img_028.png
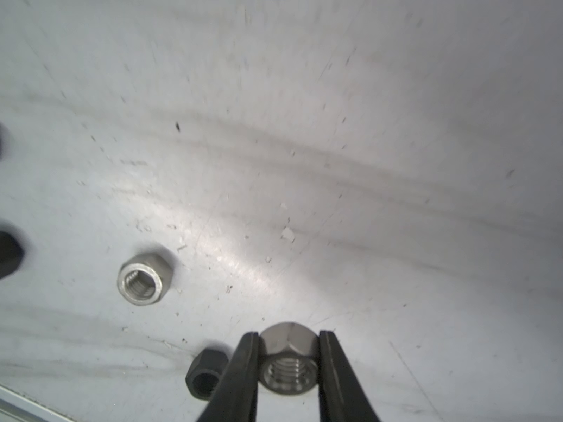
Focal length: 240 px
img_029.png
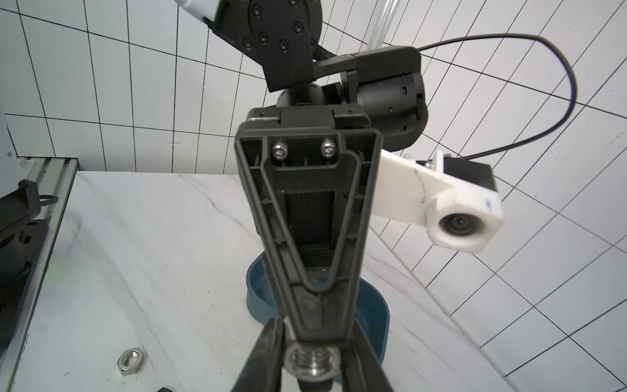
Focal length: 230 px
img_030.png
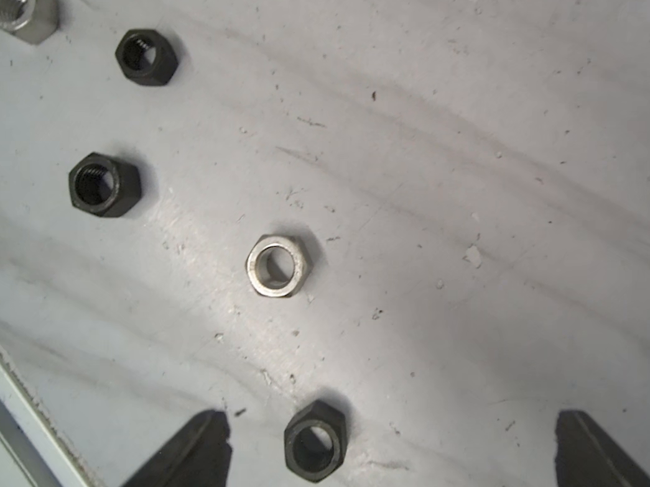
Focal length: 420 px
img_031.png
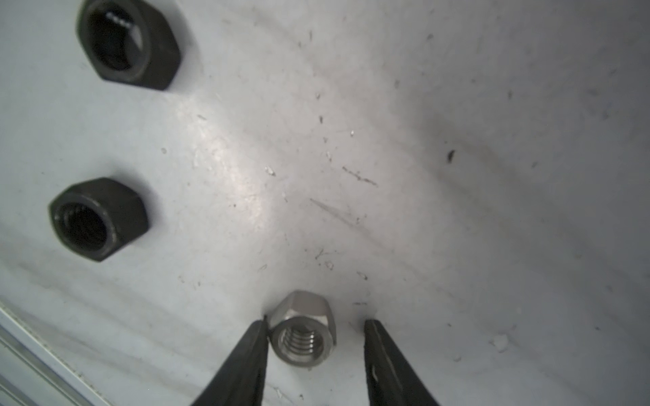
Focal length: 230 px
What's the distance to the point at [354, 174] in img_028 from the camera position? That's 5.1 inches.
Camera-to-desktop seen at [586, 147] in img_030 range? Around 6.3 inches.
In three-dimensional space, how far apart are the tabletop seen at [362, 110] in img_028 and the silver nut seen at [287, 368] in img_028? They're about 4.6 inches apart.
